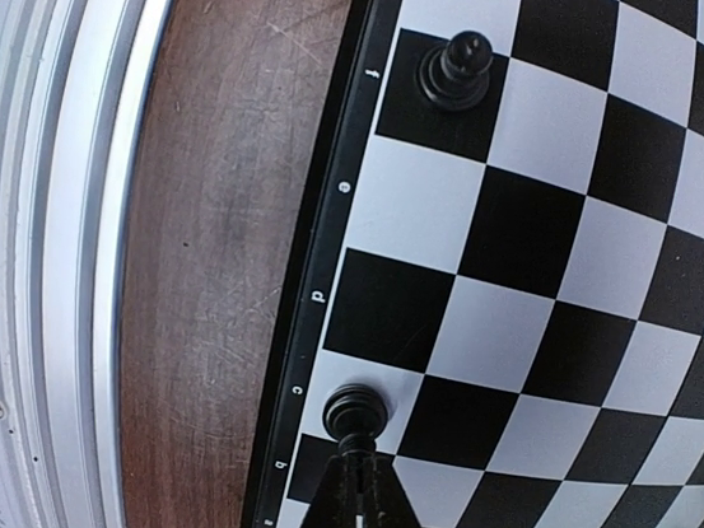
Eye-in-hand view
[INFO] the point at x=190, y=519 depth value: 16.8cm
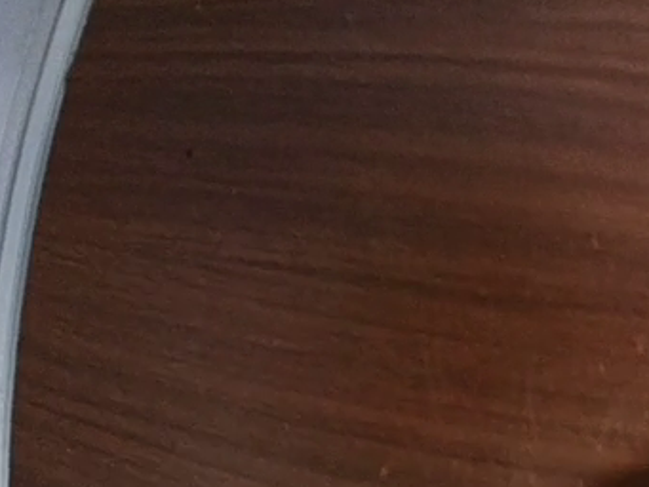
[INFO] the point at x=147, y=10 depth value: 20.0cm
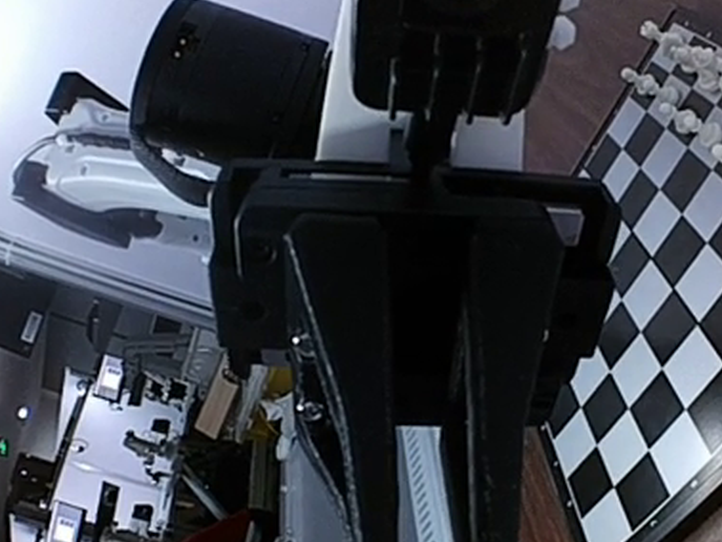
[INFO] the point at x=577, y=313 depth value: 16.6cm
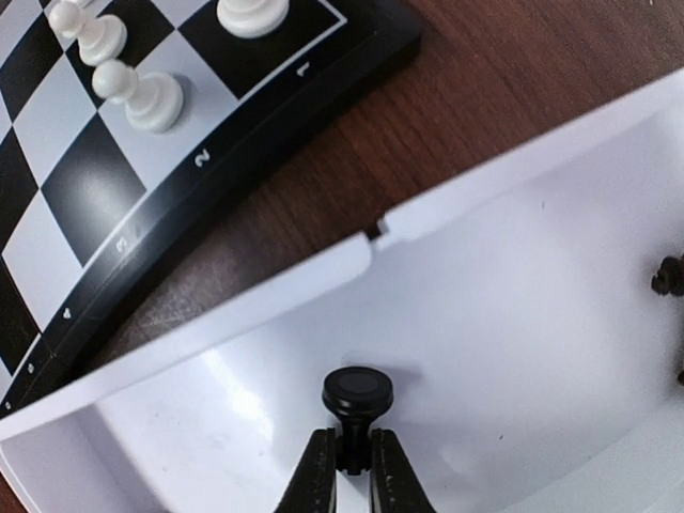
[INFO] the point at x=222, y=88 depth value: 7.7cm
